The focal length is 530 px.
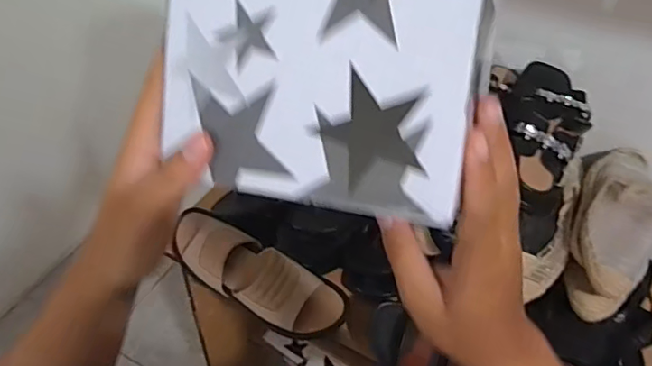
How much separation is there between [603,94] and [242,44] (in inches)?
34.43

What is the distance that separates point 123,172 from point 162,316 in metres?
1.474

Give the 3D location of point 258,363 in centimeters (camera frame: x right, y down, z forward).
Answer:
(-18.7, 49.7, 144.8)

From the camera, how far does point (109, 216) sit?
251 mm

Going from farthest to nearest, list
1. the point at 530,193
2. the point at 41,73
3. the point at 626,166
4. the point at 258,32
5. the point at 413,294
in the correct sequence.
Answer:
1. the point at 41,73
2. the point at 626,166
3. the point at 530,193
4. the point at 413,294
5. the point at 258,32

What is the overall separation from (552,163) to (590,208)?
93mm

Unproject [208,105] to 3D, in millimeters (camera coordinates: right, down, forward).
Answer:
(-57, -37, 250)

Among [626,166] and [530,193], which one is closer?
[530,193]

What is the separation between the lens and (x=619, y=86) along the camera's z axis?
913mm

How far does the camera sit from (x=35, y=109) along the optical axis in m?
1.226

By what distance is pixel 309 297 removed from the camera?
0.788 meters

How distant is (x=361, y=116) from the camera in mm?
229

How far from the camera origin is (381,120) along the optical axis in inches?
8.88

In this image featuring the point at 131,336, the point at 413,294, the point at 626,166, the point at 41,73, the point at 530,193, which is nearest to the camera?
the point at 413,294

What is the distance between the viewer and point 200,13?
24.4cm

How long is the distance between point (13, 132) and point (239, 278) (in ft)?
2.462

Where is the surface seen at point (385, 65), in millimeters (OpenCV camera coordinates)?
(25, -50, 222)

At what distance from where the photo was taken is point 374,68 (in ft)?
0.733

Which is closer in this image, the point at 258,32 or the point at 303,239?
the point at 258,32

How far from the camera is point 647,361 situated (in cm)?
77.5

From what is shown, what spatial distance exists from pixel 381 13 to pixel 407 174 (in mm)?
69

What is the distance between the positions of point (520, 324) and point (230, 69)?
0.209 meters

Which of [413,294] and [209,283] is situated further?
[209,283]
